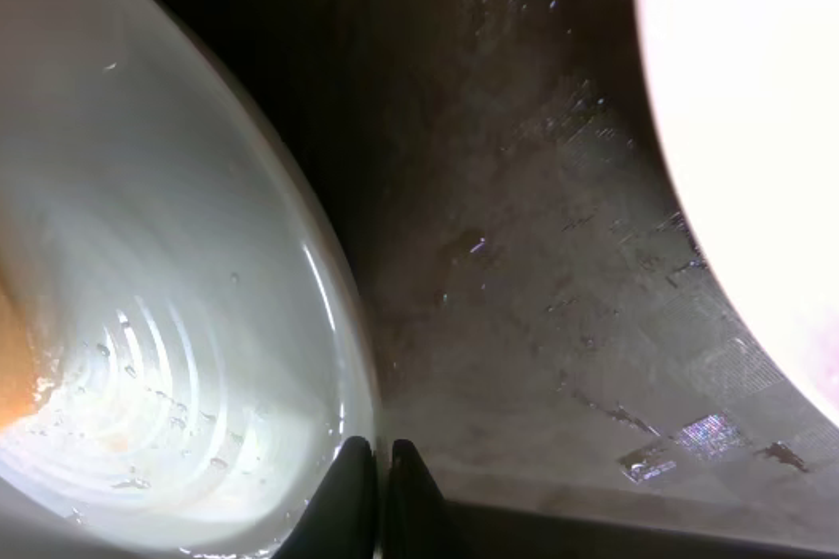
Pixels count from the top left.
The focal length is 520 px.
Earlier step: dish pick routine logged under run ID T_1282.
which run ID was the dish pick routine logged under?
It was logged under run ID T_1282.
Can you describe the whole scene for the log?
A pale, glossy round dish with water droplets and something orange in it fills the left side. A bright, overexposed white object with a curved edge is on the right, and a worn dark surface with wet-looking marks lies between them. Two dark gripper tips poke in at the bottom, right by the dish's rim.
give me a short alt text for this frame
Wrist-camera view of a wet, pale round dish and a bright white curved object on a scuffed dark surface.
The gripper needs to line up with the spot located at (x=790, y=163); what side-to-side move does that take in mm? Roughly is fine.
right 51 mm
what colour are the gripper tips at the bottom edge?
The gripper tips are black.
